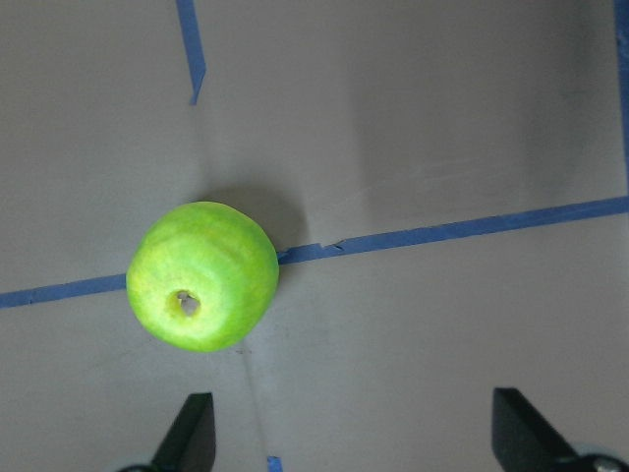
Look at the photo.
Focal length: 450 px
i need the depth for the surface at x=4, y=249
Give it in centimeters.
Approximately 28.8 cm.
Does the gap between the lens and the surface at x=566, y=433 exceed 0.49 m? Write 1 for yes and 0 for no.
0
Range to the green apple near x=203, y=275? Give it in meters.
0.224 m, roughly.
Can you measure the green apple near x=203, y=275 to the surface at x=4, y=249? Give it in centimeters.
Roughly 15.8 cm in a straight line.
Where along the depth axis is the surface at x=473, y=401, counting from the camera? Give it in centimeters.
It's roughly 29.5 cm from the lens.
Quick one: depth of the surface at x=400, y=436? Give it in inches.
Around 11.9 in.
